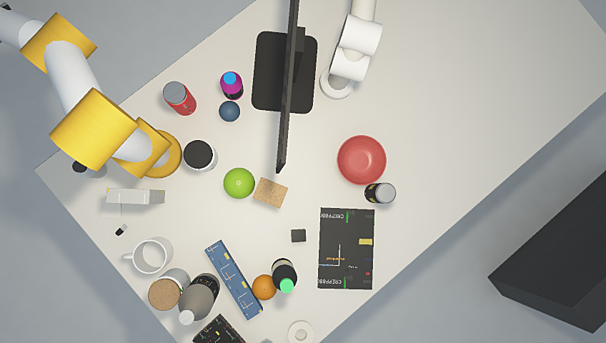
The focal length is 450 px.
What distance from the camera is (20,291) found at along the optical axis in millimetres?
1873

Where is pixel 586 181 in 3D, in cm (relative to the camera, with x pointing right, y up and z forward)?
(132.7, -4.5, 211.3)

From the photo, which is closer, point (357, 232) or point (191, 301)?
point (191, 301)

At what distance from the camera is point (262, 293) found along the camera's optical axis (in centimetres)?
115.6

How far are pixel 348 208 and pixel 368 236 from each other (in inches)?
3.67

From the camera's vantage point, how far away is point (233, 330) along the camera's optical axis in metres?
1.185

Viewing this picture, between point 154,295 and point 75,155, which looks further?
point 154,295

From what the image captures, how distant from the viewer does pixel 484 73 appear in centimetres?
130.2

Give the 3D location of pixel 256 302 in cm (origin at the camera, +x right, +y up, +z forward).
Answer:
(-12.2, -34.1, 117.4)

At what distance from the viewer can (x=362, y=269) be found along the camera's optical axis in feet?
4.037

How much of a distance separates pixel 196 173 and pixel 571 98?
1.100 metres

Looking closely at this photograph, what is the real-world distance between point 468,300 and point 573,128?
94.9 cm

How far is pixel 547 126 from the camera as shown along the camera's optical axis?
1.310 m

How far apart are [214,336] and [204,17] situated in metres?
1.403

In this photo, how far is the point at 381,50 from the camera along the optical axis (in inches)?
50.38

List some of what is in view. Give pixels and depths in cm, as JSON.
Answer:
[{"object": "bowl", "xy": [361, 160], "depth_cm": 125.4}, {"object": "mug", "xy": [151, 254], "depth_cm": 119.2}, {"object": "jar", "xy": [200, 156], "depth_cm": 110.2}, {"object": "box", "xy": [234, 279], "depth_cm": 117.2}]

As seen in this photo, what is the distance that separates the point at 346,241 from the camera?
4.039ft

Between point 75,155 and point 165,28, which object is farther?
point 165,28
